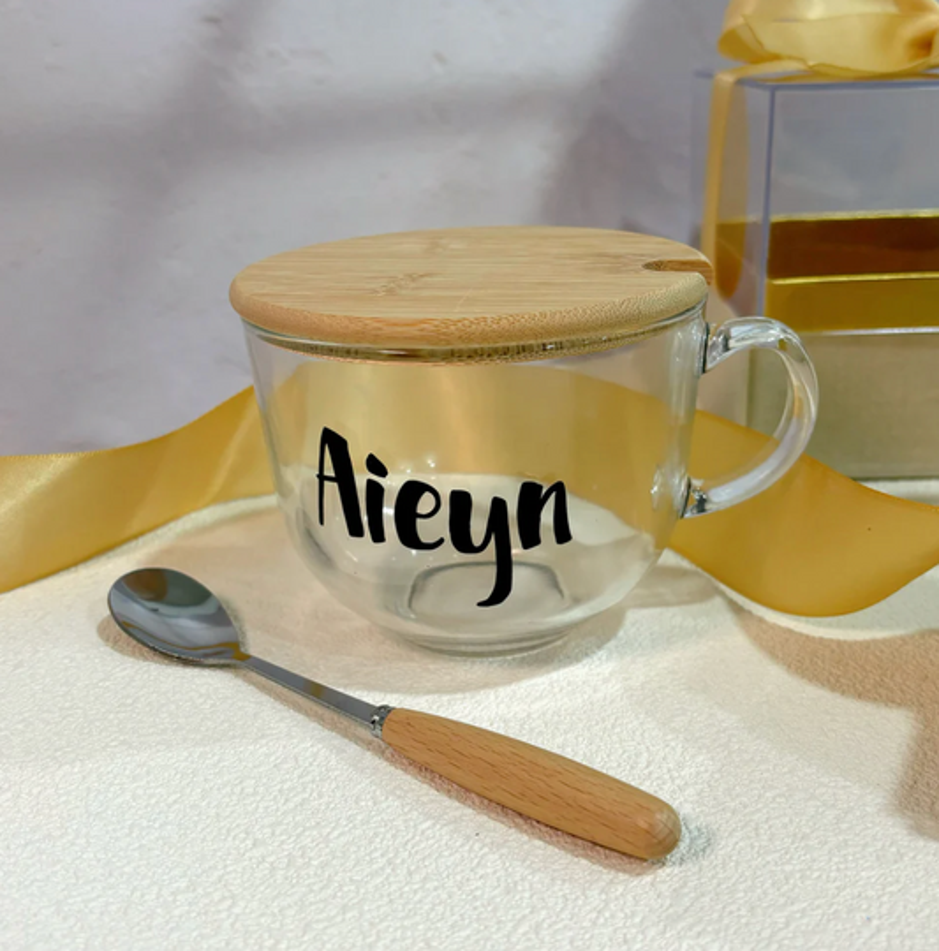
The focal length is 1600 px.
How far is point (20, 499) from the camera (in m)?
0.443
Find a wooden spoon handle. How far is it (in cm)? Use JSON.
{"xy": [538, 782], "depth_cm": 32.2}
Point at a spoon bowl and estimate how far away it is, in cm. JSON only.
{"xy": [175, 617], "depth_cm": 40.3}
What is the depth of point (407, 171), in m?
0.517
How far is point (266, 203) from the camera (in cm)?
51.5
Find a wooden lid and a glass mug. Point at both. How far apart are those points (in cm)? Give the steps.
Wooden lid: pixel (471, 287), depth ≈ 34.3 cm
Glass mug: pixel (502, 467), depth ≈ 36.9 cm
Offset across the image ≈ 3.9 cm
Depth offset = 36.9 - 34.3 = 2.6 cm
Total distance = √(offset across the image² + depth offset²) = √(3.9² + 2.6²) = 4.7 cm
